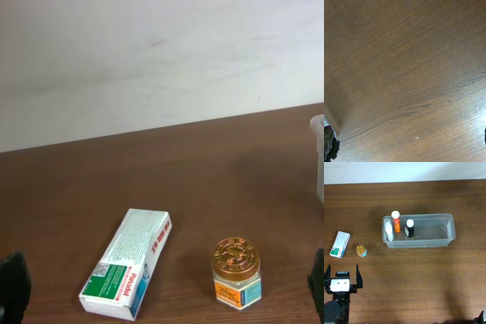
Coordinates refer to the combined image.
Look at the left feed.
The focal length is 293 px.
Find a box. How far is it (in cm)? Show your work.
Position in the image: (129, 264)
Edge pixels: (104, 252), (153, 272)
Apparent size = √((153 - 104)² + (272 - 252)²) = 53 px
Actual size ≈ 5.4 cm
Depth = focal length × actual size / apparent size = 293 × 5.4 / 53 = 29.9 cm
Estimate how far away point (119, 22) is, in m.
0.54
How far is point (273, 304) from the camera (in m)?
0.25
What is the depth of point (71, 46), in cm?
55.8
